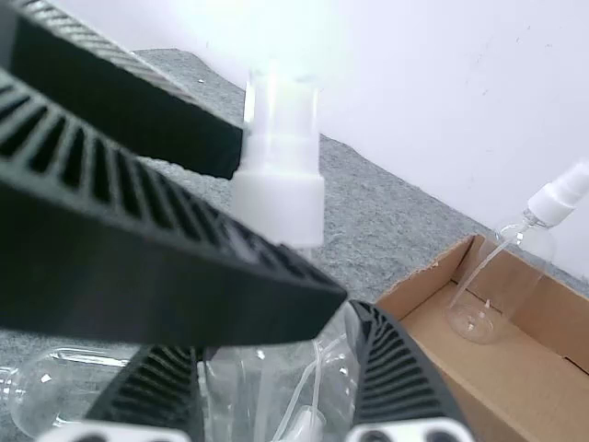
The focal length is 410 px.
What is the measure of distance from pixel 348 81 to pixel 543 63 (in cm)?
22.0

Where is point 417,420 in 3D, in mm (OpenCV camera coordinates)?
(22, 38, 79)

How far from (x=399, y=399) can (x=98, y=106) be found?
9.1 centimetres

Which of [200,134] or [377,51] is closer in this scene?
[200,134]

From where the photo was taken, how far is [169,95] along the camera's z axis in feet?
0.318

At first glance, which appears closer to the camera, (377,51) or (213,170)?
(213,170)

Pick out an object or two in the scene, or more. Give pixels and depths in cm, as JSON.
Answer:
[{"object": "bare bottle", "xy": [56, 387], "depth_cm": 21.9}]

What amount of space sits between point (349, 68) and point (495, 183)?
0.738ft

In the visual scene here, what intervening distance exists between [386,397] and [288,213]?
4.8 centimetres

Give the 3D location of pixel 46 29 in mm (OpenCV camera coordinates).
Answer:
(-51, -38, 83)

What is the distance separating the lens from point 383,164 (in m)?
0.537

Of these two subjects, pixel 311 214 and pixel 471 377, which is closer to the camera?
pixel 311 214

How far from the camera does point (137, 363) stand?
8.8 cm

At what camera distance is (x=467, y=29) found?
16.70 inches

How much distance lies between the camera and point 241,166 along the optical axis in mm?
110

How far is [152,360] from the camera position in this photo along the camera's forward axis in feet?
0.296

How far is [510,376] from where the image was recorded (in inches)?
11.91

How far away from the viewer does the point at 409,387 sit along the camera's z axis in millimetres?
88
